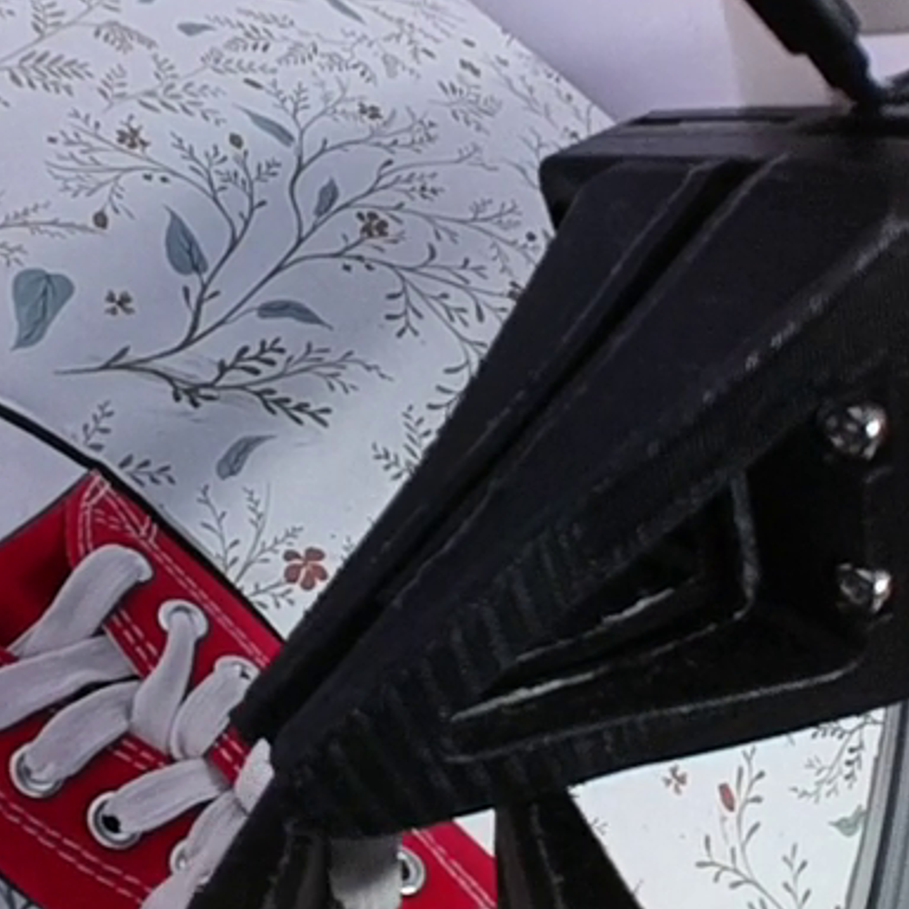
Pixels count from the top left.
Measured along the approach axis, the fingertips are short of the shoe at pixel (29,642) by 3.5 centimetres.
The left/right gap between the gripper fingers and the shoe at pixel (29,642) measures 7.2 centimetres left.
